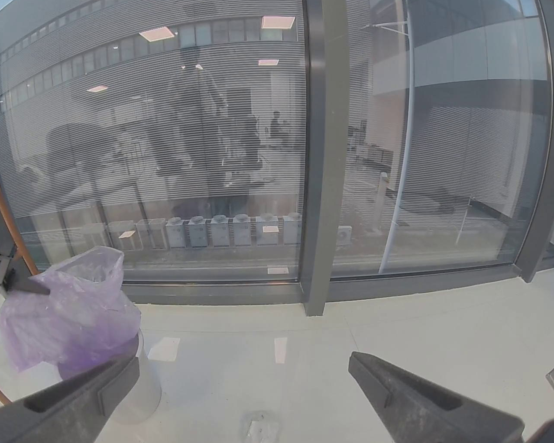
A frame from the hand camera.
what is distance of the spot at (x=430, y=344) to the camera
(in cm) Number only.
64.7
Tell me the distance from the viewpoint to the spot at (x=222, y=275). (in cm) Number only.
89.5
Along the viewing direction, how far away is the spot at (x=438, y=186)? (in cm) Number only.
86.1
Guess how far the spot at (x=160, y=374) is from the lens. (in cm) Number only.
51.1
Checking: how far is the spot at (x=417, y=89) from my camera right now? (in cm) Number only.
68.8
Tell me the distance from the viewpoint to the spot at (x=149, y=418). (in cm) Number only.
38.7
